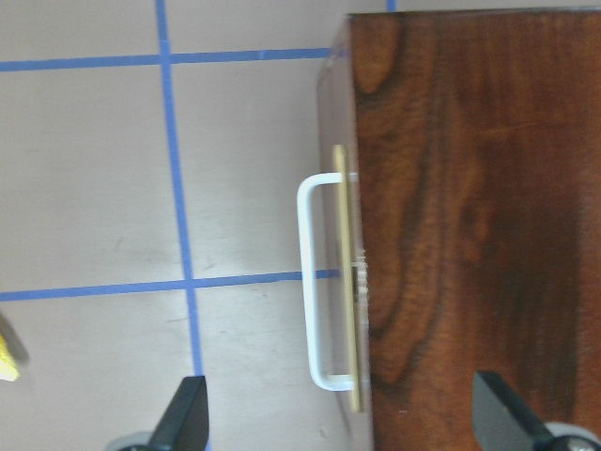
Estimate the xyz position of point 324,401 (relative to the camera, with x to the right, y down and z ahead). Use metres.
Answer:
(0.019, 0.208, 0.516)

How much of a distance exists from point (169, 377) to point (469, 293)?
34.4cm

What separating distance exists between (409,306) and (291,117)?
24.2 cm

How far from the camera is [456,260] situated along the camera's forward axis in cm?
30.9

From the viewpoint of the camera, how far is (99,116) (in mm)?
437

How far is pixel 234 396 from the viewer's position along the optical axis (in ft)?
1.65

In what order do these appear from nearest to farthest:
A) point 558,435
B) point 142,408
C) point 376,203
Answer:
point 558,435
point 376,203
point 142,408

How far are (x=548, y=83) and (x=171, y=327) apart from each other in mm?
419

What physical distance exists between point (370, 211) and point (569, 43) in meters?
0.18

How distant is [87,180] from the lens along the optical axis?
1.461ft

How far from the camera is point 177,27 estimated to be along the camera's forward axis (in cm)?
43.0

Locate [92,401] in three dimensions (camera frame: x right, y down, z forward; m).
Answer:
(-0.239, 0.196, 0.485)

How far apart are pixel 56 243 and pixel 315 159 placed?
0.926 feet

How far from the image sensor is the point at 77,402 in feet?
1.58

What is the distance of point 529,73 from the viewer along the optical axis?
0.30 meters

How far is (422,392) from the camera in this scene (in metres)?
0.32

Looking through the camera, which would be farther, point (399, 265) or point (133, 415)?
point (133, 415)

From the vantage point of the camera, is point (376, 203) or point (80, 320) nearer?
point (376, 203)

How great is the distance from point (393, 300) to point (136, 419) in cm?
35.6

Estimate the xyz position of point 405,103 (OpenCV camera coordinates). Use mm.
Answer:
(66, -82, 299)

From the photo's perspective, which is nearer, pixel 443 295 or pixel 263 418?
pixel 443 295

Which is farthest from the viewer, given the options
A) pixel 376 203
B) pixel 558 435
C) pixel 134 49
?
pixel 134 49

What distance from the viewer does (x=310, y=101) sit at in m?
0.46
